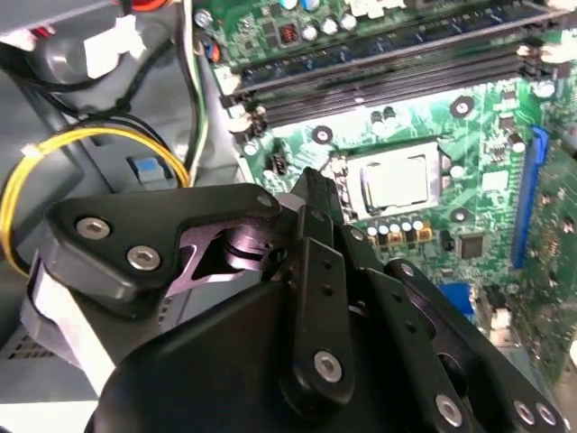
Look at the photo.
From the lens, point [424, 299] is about 109 millimeters away.
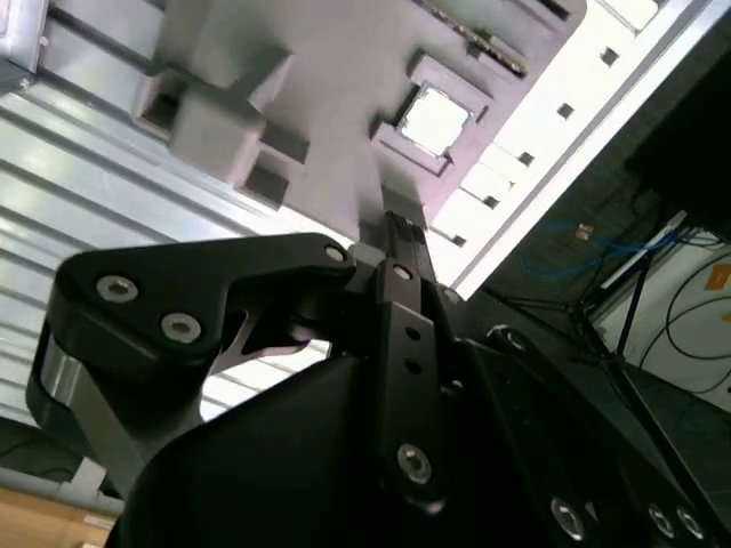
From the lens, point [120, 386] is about 73 millimeters away.
